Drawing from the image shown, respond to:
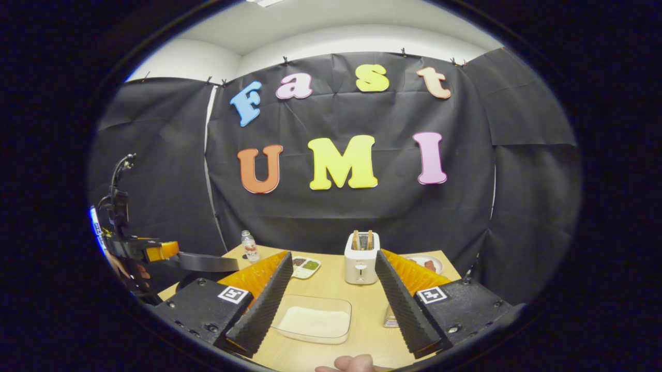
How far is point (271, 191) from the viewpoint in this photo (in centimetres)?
89.6

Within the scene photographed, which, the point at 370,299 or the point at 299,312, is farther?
the point at 370,299

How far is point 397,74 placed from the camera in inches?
28.59

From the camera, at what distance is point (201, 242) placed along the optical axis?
0.81 meters

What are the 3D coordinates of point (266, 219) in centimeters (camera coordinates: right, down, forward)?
(-38.7, 20.3, 91.1)

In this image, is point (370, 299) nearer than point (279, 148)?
Yes

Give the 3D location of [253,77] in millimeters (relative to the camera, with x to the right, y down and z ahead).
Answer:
(-533, -857, 771)

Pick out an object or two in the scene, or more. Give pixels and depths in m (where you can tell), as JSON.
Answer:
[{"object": "cooker lid", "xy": [198, 276]}, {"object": "wooden table", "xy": [362, 305], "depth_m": 0.405}, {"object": "chopstick holder", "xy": [391, 318]}]

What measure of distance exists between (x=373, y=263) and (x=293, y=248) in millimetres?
560

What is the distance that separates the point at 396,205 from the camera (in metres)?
0.80

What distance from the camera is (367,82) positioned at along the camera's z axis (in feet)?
2.49

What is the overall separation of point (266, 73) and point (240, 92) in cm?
22.4

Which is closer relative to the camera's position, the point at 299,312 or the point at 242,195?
the point at 299,312

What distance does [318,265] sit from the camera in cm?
65.3

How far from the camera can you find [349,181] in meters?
0.84

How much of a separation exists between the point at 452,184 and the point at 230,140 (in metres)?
1.32

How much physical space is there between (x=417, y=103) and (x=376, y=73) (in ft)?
1.07

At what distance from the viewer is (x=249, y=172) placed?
2.925 ft
